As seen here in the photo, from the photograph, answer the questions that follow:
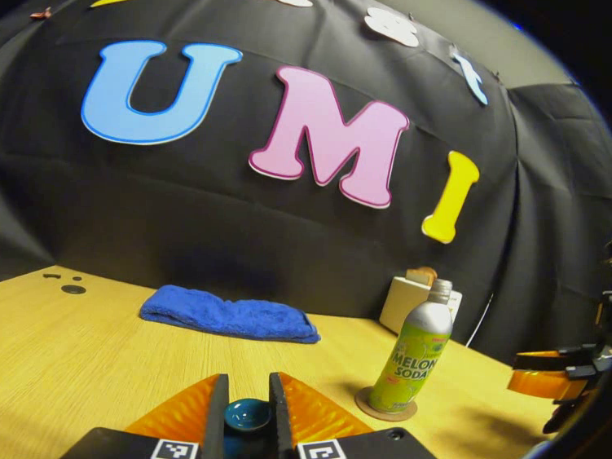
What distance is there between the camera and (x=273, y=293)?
24.79 inches

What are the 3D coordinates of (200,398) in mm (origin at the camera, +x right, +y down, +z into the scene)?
(-45, 86, 89)

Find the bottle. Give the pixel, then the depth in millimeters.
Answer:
(413, 348), 246 millimeters

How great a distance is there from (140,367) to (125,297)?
0.286m

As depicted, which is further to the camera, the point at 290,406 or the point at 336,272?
the point at 336,272

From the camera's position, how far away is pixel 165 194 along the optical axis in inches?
20.30

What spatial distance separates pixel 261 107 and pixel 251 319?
53.4 cm

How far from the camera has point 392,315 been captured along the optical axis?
27.73 inches

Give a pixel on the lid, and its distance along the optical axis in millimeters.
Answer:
(248,417), 87 millimeters

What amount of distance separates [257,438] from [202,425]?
0.091 ft

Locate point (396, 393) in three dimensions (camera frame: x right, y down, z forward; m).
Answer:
(0.119, 0.209, 0.240)

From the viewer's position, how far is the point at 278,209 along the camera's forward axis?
0.600 metres

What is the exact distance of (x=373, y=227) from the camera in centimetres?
69.4

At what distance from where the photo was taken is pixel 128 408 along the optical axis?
14.5 centimetres

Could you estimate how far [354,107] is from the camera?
0.634 meters

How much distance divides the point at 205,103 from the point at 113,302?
0.527 m

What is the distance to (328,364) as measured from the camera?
0.385 meters

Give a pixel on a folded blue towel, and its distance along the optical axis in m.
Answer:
(227, 315), 0.462 m

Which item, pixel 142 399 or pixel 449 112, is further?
pixel 449 112

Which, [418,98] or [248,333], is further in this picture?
[418,98]
